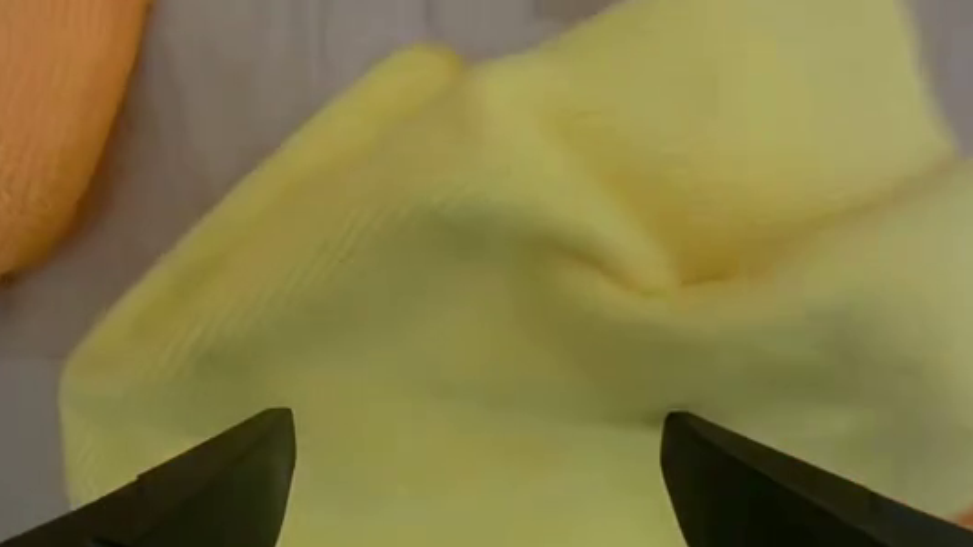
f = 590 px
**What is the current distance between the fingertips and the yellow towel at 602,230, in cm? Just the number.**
4.2

